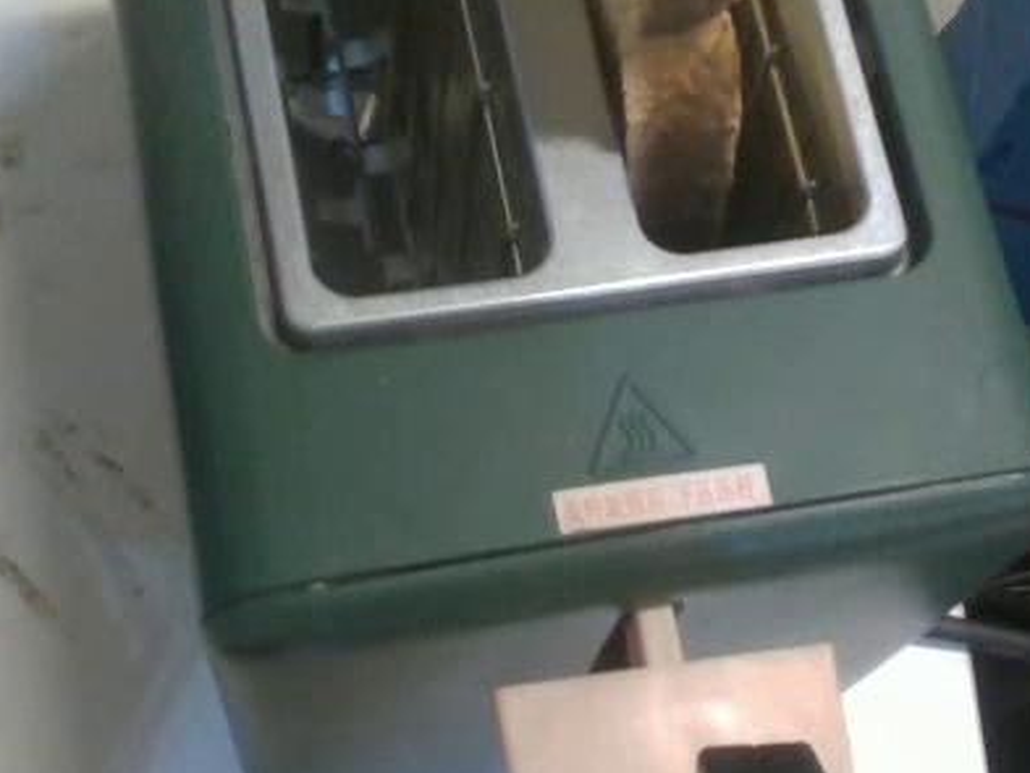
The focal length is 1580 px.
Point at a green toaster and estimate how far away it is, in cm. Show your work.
Position in the image: (483, 420)
Opposite edges: (173, 381), (1000, 262)
Span in the image = sqrt((1000 - 173)**2 + (381 - 262)**2) = 836 px
Real span ~ 12.1 cm
Distance = focal length * real span / span in the image = 1580 * 12.1 / 836 = 22.9 cm
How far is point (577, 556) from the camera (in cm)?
21.5
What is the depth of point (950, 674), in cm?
38.3
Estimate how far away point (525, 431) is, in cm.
21.8
